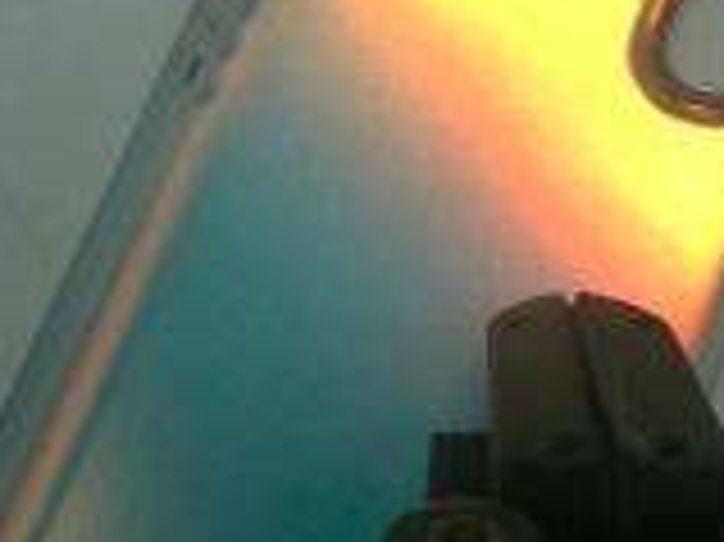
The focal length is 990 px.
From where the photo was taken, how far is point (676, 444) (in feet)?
0.25

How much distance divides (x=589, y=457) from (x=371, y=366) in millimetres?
49

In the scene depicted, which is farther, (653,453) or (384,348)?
(384,348)

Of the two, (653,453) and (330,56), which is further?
(330,56)

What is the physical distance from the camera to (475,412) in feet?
0.38

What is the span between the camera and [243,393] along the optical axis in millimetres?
123

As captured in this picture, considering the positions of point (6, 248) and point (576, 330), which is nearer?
point (576, 330)

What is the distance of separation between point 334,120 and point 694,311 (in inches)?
2.01

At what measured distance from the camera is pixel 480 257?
0.12m

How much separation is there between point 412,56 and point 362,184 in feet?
0.06

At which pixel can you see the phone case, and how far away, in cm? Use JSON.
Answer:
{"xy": [430, 243], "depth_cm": 12.3}

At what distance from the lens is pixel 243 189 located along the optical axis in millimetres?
129

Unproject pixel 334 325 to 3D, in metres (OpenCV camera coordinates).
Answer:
(-0.003, 0.007, 0.123)

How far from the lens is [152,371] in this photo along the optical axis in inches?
4.97

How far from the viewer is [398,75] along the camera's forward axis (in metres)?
0.13

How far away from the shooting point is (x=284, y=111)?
0.13 metres

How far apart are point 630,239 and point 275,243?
44 mm

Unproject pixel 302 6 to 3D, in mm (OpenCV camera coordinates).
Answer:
(-7, -34, 133)
